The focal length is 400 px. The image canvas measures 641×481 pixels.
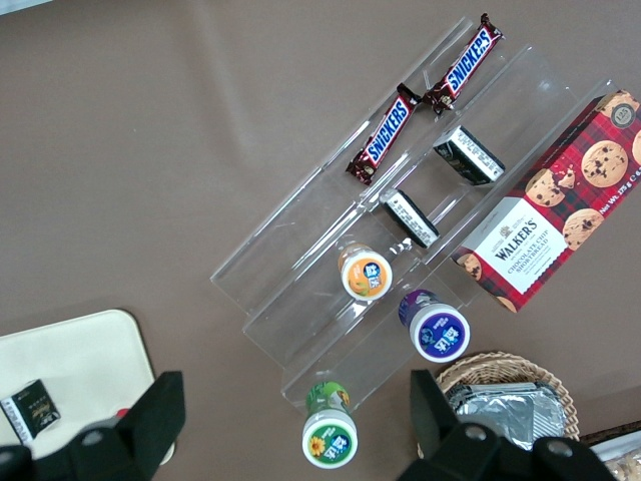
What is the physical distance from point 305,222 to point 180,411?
0.437m

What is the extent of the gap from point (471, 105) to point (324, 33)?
0.225 m

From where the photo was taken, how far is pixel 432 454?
98mm

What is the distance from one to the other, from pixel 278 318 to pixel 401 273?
0.187 metres

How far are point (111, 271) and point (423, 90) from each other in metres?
0.504

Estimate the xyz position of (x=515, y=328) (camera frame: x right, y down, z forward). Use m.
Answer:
(0.280, 0.135, 0.592)

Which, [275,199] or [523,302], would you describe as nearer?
[523,302]

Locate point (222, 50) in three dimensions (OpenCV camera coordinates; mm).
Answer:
(-141, -253, 541)

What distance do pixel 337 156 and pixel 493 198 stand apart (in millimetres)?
217

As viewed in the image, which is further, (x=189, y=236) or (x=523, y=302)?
(x=189, y=236)

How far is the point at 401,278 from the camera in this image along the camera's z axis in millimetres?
552

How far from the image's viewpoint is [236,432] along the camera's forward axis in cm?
59.6

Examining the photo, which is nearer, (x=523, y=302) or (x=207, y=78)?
(x=523, y=302)

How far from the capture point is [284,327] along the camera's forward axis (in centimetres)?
57.9

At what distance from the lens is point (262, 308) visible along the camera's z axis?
573 mm

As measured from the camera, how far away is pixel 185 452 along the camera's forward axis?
0.601m

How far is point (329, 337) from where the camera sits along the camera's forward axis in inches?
22.37

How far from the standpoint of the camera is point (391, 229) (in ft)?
1.840

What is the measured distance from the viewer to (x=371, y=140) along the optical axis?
505mm

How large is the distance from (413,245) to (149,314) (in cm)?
38.6

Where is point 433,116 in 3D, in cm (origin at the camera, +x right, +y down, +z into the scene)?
(14.8, -16.9, 55.5)
